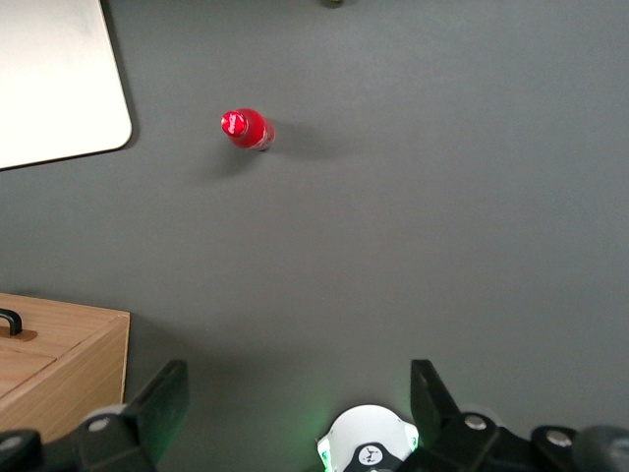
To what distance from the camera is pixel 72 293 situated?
0.64 metres

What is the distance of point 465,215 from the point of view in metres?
0.62

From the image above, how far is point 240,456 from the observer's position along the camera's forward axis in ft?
2.34

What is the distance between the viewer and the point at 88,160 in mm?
603

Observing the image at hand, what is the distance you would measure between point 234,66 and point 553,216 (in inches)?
22.44

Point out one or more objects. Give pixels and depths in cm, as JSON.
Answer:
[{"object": "cabinet", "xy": [59, 354], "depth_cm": 52.0}]

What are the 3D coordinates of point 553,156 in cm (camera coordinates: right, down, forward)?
(37.7, -12.8, 60.3)

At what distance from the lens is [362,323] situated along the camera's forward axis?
66.1cm

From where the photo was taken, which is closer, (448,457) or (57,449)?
(448,457)

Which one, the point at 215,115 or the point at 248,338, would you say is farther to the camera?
the point at 248,338

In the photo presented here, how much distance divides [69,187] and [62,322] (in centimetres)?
21.9

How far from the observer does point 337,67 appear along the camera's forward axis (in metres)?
0.58

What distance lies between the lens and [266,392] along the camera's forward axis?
687 millimetres

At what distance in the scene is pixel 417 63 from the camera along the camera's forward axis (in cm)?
57.8

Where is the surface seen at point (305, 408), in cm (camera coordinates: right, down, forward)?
(-2.5, 31.5, 69.1)

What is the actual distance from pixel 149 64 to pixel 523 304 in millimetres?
730

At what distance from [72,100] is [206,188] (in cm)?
25.6

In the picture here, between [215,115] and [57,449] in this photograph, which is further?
[215,115]
